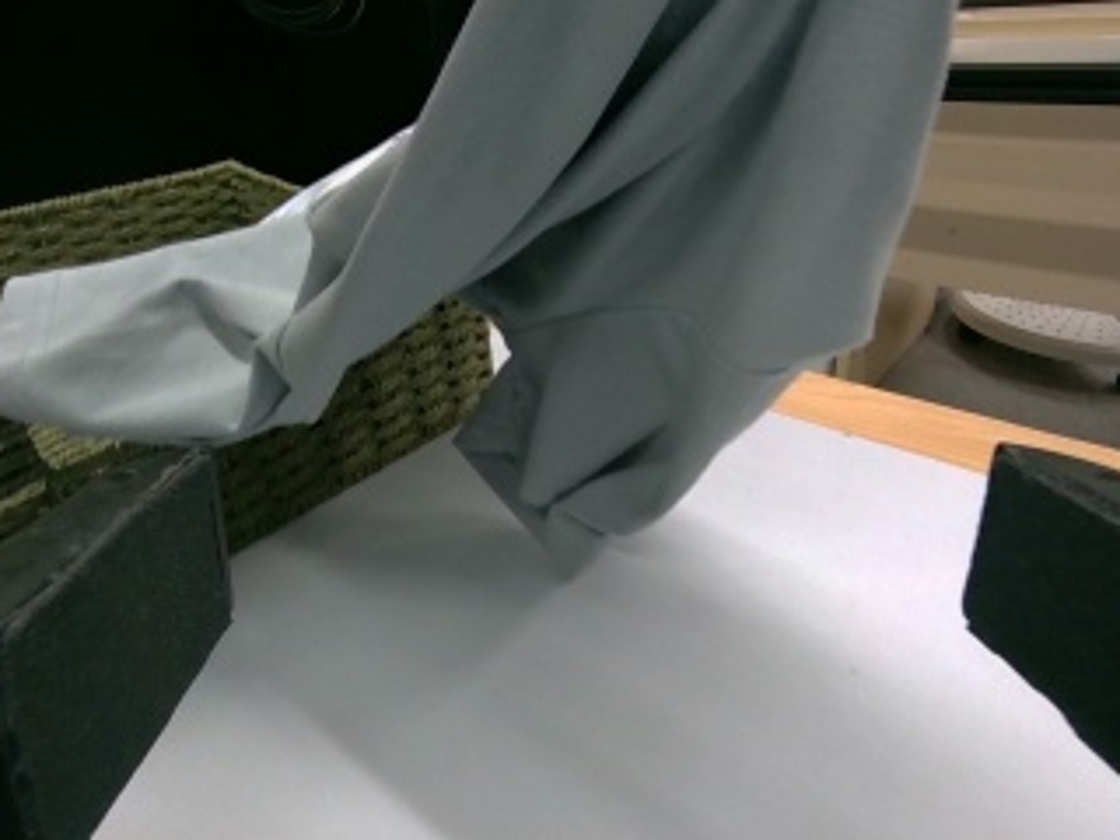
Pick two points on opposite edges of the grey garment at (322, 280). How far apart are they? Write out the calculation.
Physical size ~ 29.4 cm
Opposite edges: (15, 280), (880, 280)
Size in the image = 880 - 15 = 865 px
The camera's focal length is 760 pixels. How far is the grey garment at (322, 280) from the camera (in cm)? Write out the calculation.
Depth = focal length * physical size / size in the image = 760 * 29.4 / 865 = 25.8 cm
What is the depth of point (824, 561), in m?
0.31
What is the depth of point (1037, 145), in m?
1.15
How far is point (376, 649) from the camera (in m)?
0.29
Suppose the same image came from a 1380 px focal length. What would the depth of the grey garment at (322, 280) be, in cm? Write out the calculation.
Depth = focal length * physical size / size in the image = 1380 * 29.4 / 865 = 46.9 cm
